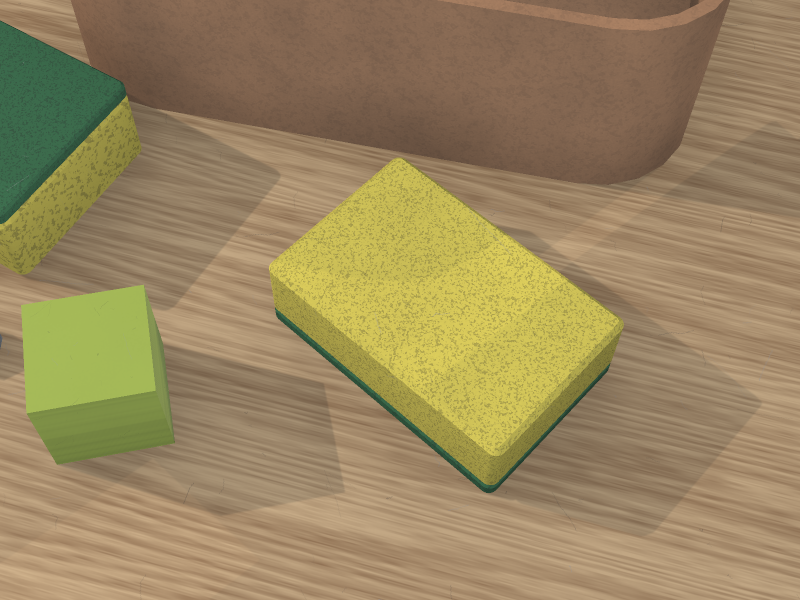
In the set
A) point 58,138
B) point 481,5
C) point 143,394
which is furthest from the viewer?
point 58,138

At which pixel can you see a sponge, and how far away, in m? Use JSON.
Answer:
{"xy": [444, 321], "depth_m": 0.394}

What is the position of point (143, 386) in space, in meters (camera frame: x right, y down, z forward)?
(-0.082, 0.028, 0.373)

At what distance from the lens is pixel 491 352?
388 mm

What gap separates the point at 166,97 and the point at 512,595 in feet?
0.792

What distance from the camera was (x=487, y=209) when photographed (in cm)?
46.0

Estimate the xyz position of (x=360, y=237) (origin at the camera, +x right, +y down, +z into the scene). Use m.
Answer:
(-0.014, -0.022, 0.411)

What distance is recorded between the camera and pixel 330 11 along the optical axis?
0.415 metres

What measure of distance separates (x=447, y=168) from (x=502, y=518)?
148 mm

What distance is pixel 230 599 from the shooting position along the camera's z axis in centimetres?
37.9

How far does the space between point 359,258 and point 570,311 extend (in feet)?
0.245

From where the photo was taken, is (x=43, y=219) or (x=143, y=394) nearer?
(x=143, y=394)

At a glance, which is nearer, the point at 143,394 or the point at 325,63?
the point at 143,394

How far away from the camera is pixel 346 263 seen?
1.331 feet

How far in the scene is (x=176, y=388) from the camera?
16.45 inches

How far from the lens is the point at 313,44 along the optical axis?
0.432m

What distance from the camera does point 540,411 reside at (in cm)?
37.9

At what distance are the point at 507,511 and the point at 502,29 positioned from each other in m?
0.165
